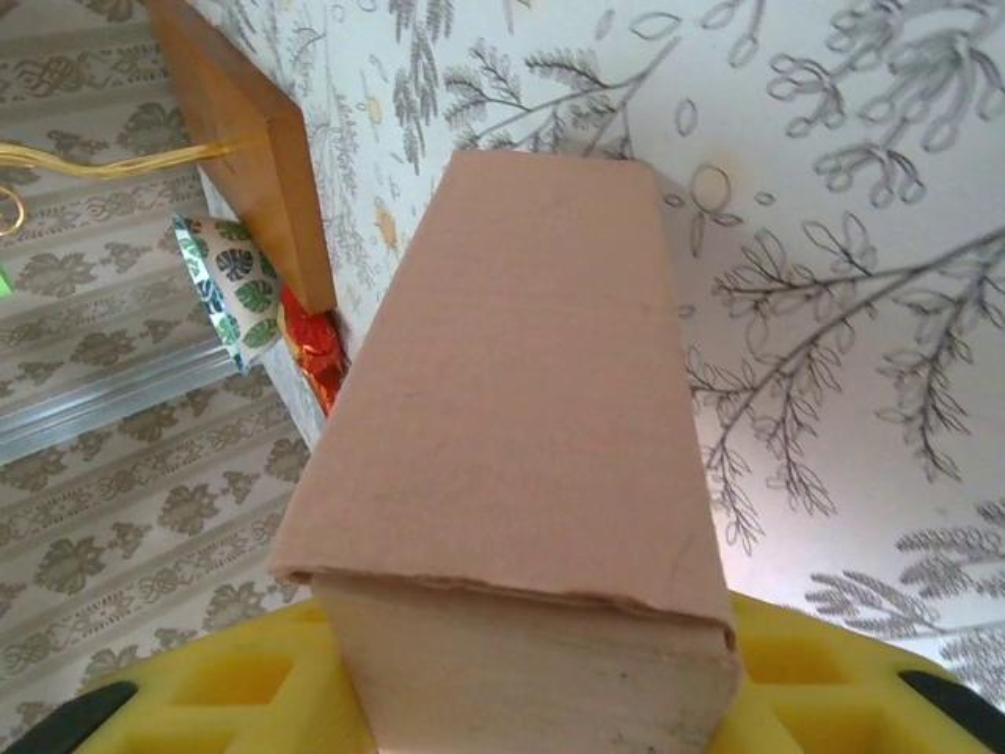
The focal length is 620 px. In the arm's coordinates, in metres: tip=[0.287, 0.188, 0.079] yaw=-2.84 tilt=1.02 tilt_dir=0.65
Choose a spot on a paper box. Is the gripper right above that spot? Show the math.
Paper box: at (497, 530)
Going straight down, the gripper lands at: (798, 425)
Error right in the picture ≈ 0.009 m, ignoring height (the point only appears left of the landing spot because of the viewpoint)
Error up in the picture ≈ 0.039 m, ignoring height (the point only appears below the landing spot because of the viewpoint)
Picture right, in the arm's axes = (cos(yaw), sin(yaw)) = (cos(-2.84), sin(-2.84)) = (-0.955, -0.297)
Picture up, in the arm's axes = (-sin(yaw), cos(yaw)) = (0.297, -0.955)
Move = error right · picture right + error up · picture up = 0.009 · (-0.955, -0.297) + 0.039 · (0.297, -0.955) = (0.003, -0.040) m
New position = tip + move = (0.287, 0.188) + (0.003, -0.040) = (0.290, 0.148) m
Length of the move = √(0.003² + (-0.040)²) = 0.040 m
Lined up (within 0.02 m)? 0.040 ≥ 0.02, so no
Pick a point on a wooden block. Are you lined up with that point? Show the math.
Wooden block: at (231, 106)
Going straight down, the gripper lands at: (798, 425)
Error right in the picture ≈ -0.314 m
Error up in the picture ≈ -0.014 m, ignoring height (the point only appears above the landing spot because of the viewpoint)
Picture right, in the arm's axes = (cos(yaw), sin(yaw)) = (cos(-2.84), sin(-2.84)) = (-0.955, -0.297)
Picture up, in the arm's axes = (-sin(yaw), cos(yaw)) = (0.297, -0.955)
Move = error right · picture right + error up · picture up = -0.314 · (-0.955, -0.297) + (-0.014) · (0.297, -0.955) = (0.296, 0.107) m
New position = tip + move = (0.287, 0.188) + (0.296, 0.107) = (0.583, 0.295) m
Length of the move = √(0.296² + 0.107²) = 0.315 m
Lined up (within 0.02 m)? 0.315 ≥ 0.02, so no
